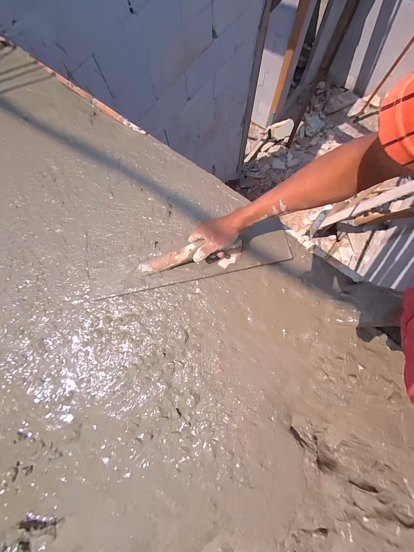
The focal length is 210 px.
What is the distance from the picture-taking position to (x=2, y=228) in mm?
554

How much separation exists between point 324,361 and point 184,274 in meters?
0.379

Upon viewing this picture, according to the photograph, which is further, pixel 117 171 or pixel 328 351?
pixel 117 171

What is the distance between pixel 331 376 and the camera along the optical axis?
480 millimetres

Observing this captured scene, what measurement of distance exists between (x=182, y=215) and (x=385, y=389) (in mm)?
619

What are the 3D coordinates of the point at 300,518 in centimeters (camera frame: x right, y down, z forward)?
(19.8, 51.0, 44.8)

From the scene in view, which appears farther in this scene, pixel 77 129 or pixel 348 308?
pixel 77 129

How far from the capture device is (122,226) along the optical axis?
55.4 centimetres

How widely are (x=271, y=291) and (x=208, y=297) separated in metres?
0.153

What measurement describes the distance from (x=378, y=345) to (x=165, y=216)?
1.968 ft

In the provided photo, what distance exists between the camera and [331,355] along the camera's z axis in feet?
1.593

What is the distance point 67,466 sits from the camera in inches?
18.17

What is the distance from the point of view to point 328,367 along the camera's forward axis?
1.586 feet

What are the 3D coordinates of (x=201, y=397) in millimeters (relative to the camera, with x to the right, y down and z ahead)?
(-12, 274, 480)

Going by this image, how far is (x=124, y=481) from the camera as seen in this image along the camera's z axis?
44.8 centimetres

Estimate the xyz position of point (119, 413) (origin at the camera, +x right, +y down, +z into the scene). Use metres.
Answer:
(-0.194, 0.305, 0.473)

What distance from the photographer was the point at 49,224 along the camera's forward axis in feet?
1.831

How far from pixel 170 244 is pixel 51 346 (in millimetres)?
367

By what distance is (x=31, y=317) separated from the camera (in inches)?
20.20

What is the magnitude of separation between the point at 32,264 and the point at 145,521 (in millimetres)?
629

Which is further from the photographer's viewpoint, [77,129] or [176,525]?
[77,129]
